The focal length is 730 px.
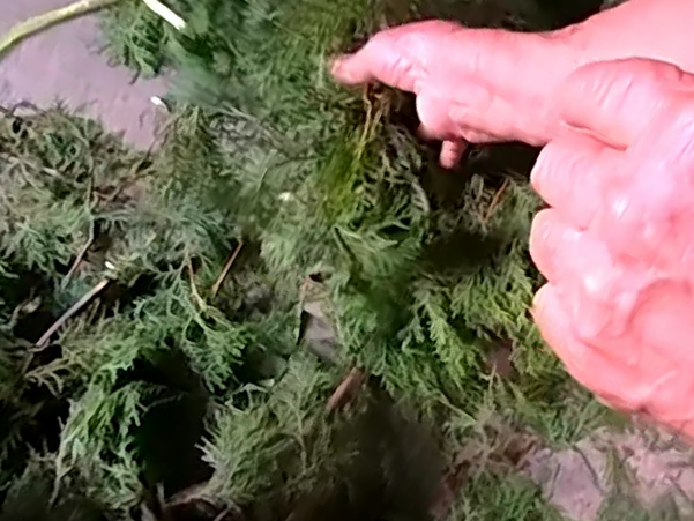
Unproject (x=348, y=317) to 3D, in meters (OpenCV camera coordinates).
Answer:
(0.001, 0.048, 0.618)

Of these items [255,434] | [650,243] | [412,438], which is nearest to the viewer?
[650,243]

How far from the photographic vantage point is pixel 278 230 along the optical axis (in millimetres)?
552

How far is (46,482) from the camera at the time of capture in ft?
1.656

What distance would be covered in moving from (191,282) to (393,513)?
261 millimetres

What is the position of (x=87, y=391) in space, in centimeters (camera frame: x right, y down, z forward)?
(-19.1, 9.6, 54.3)

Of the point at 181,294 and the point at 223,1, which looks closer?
the point at 223,1

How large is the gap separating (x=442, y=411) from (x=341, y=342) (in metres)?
0.103

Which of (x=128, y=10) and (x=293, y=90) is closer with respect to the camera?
(x=293, y=90)

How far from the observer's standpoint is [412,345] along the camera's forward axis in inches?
23.80

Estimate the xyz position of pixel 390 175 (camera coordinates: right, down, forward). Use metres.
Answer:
(0.032, -0.062, 0.531)

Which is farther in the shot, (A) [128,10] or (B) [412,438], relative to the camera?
(A) [128,10]

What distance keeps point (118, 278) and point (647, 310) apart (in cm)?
55.1

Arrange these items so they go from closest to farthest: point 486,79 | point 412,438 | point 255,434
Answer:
point 486,79 < point 255,434 < point 412,438

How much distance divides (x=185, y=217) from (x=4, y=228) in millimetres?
165

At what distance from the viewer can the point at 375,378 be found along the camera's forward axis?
61.9 centimetres

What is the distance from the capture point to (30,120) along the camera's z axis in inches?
27.25

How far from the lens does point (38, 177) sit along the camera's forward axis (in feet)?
2.218

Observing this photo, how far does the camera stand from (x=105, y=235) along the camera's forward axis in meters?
0.658

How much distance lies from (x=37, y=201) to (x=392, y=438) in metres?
0.382

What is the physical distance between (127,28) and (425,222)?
0.406 m

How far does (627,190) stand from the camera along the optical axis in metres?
0.151

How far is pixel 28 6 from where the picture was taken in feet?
2.511
